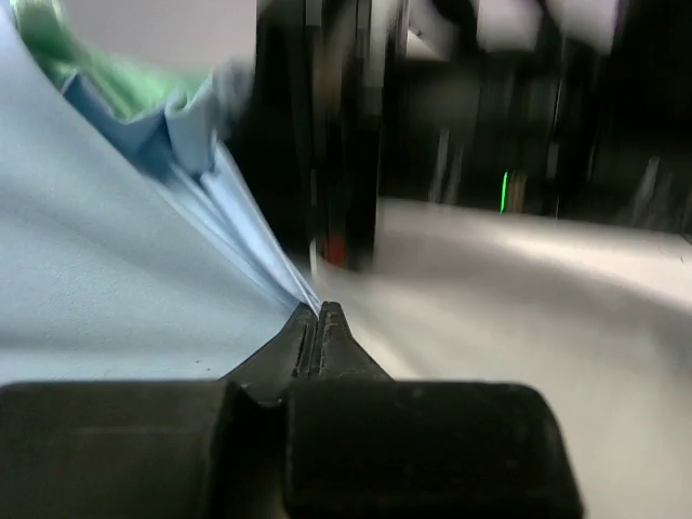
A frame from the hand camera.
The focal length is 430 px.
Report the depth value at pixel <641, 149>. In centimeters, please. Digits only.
11.5
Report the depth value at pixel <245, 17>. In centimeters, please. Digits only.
56.1
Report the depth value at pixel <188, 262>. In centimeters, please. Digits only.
19.4
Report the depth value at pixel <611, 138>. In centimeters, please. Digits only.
11.6
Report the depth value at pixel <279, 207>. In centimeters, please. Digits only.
16.8
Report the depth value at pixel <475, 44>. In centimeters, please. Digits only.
12.0
